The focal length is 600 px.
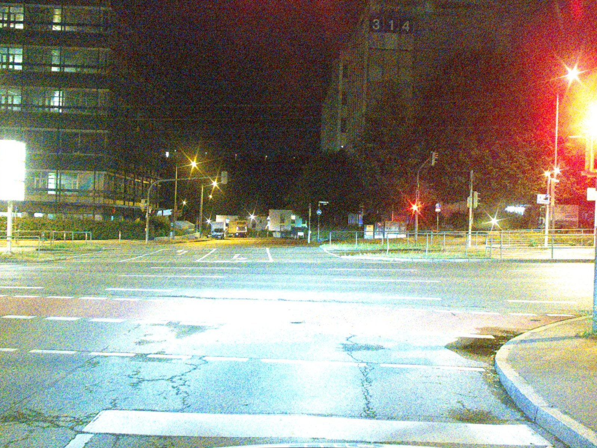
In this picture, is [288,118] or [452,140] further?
[452,140]

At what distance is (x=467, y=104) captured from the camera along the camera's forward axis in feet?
177

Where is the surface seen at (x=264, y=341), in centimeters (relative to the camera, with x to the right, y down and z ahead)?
(-45, 149, 800)

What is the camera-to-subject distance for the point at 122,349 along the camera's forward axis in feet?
24.0

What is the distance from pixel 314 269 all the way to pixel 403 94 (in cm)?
4697

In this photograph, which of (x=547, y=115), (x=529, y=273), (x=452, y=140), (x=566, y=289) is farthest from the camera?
(x=452, y=140)

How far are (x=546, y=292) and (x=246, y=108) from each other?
55.9ft

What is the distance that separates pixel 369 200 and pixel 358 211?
43.9ft

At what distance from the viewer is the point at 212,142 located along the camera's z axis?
31294 mm

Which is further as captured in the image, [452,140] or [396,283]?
[452,140]

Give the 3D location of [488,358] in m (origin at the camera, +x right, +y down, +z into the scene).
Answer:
(2.35, 1.58, 7.41)

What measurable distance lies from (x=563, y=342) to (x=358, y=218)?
57.0m

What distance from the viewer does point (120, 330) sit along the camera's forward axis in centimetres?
853

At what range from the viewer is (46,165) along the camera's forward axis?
195 feet

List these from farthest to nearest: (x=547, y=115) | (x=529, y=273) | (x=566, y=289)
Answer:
(x=547, y=115) → (x=529, y=273) → (x=566, y=289)

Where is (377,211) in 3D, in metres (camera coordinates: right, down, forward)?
(8.31, -1.28, 63.24)

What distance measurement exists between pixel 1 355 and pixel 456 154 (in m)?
50.6

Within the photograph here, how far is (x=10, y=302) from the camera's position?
11191 mm

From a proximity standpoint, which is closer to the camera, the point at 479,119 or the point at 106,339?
the point at 106,339

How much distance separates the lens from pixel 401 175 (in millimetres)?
52760

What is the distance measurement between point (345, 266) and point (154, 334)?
13.1 m

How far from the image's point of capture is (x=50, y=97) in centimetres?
6168

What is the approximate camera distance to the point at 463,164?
53072mm
